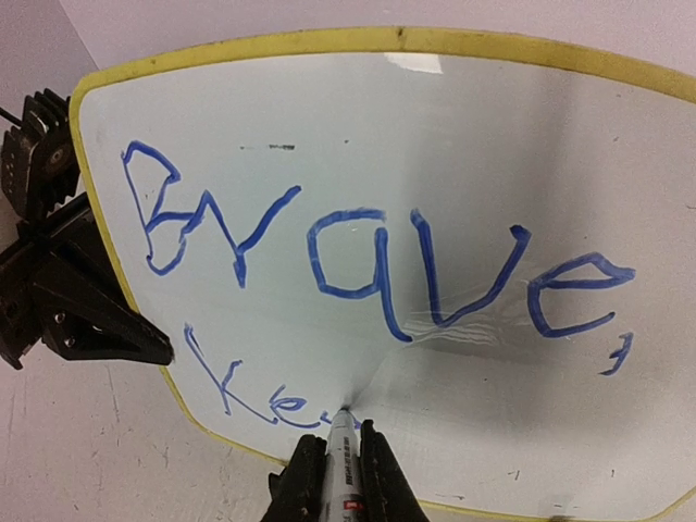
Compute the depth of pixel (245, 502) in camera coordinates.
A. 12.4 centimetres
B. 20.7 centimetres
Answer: B
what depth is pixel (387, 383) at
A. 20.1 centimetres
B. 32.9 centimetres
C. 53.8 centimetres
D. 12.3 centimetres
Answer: D
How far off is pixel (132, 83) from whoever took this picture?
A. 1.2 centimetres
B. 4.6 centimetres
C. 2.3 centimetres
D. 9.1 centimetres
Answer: D
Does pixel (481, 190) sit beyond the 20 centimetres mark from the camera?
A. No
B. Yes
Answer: A
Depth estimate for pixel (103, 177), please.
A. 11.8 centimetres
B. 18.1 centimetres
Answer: A
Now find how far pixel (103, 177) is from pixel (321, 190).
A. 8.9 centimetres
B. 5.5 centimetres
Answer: A
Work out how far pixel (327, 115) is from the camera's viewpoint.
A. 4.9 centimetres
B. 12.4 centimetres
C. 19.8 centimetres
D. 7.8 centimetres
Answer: D
